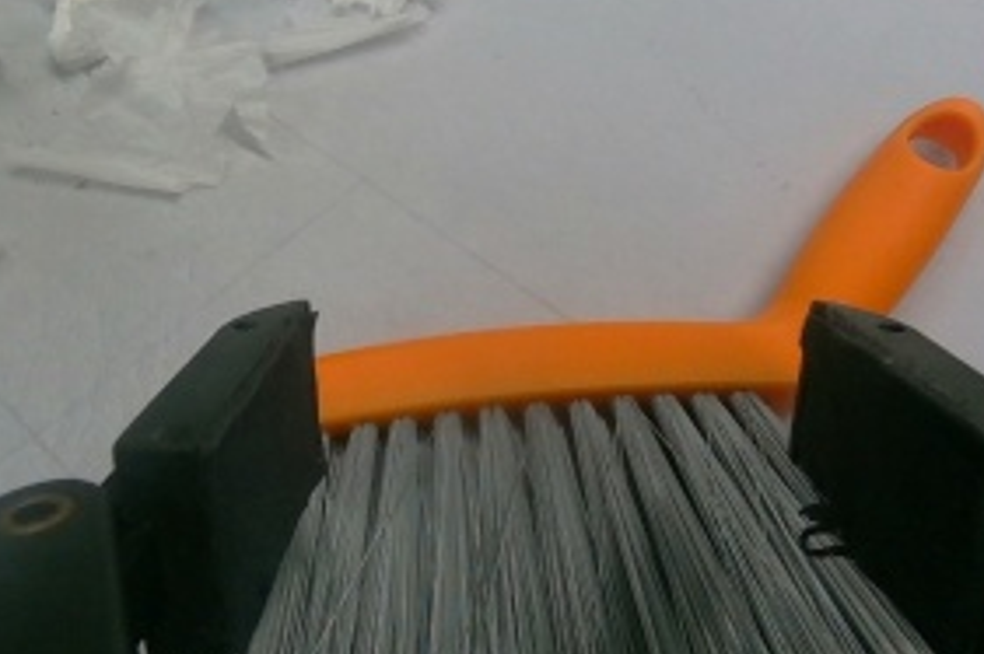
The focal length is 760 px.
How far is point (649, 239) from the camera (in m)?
0.183
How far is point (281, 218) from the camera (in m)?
0.180
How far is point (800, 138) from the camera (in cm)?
20.6
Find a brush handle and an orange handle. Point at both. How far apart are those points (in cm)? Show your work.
Brush handle: at (880, 232), depth ≈ 17.5 cm
Orange handle: at (467, 372), depth ≈ 13.8 cm
Difference in the image plane ≈ 9.9 cm
Depth difference = 17.5 − 13.8 = 3.7 cm
Distance = √(difference in the image plane² + depth difference²) = √(9.9² + 3.7²) = 10.6 cm
